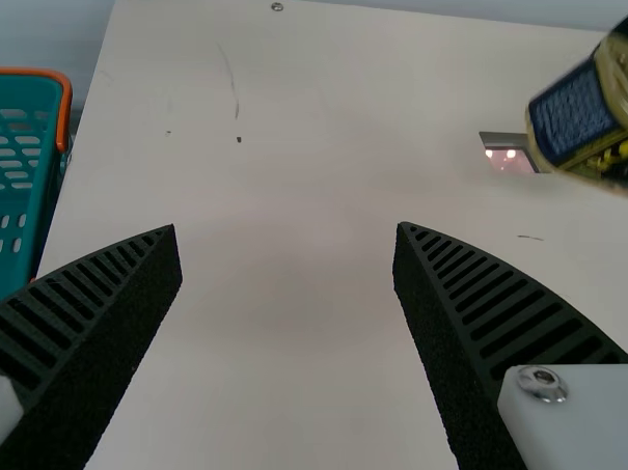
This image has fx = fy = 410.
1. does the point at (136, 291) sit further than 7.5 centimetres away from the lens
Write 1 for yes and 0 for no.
1
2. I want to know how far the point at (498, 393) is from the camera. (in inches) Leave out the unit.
2.8
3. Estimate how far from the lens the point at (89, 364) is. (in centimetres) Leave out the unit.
8.5
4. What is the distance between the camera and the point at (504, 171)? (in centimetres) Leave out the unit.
37.5
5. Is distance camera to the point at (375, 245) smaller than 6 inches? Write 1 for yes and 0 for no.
0
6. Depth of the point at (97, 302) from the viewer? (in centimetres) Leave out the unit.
9.5
